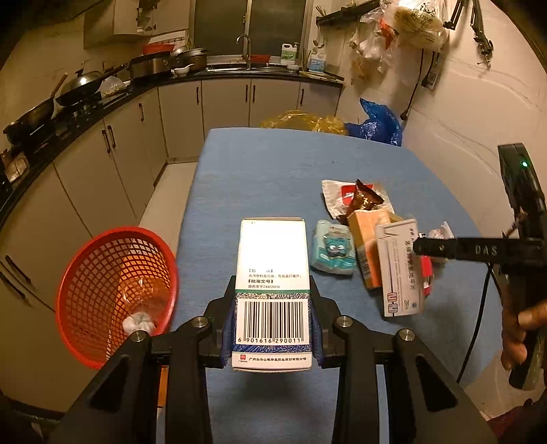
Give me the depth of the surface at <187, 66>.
~1226 millimeters

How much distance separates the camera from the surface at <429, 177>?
~513 millimeters

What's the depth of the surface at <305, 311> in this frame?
~87 millimeters

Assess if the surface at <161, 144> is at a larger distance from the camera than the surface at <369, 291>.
yes

